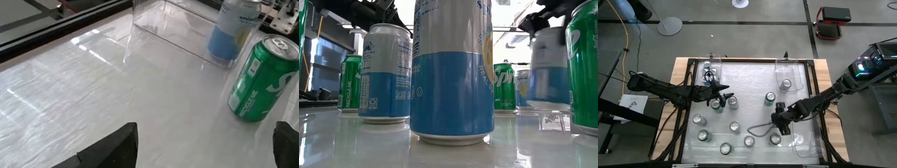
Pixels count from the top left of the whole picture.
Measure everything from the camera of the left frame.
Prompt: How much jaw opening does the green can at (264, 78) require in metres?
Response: 0.063 m

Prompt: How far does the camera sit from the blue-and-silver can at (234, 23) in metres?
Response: 0.420 m

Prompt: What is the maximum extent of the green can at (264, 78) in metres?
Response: 0.130 m

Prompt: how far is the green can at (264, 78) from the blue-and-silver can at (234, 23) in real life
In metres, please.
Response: 0.140 m

